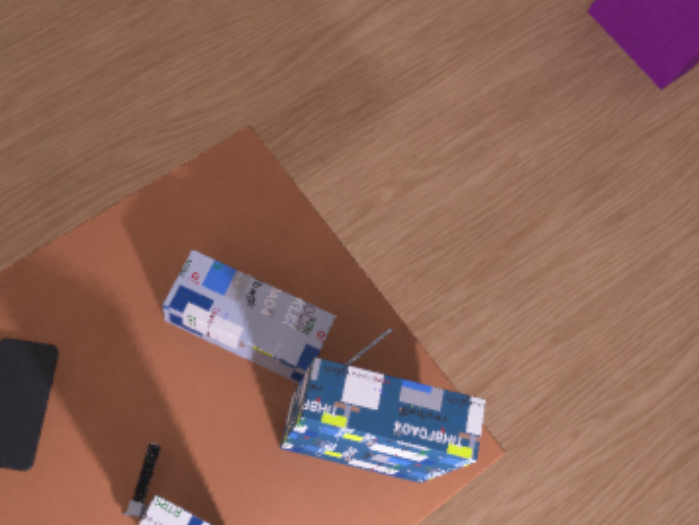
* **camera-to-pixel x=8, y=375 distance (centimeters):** 91
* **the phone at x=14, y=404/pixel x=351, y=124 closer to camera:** phone at x=14, y=404
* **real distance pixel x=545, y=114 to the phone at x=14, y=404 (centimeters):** 156
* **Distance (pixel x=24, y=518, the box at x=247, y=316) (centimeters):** 33
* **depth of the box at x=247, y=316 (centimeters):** 92
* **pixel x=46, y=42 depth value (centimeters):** 191
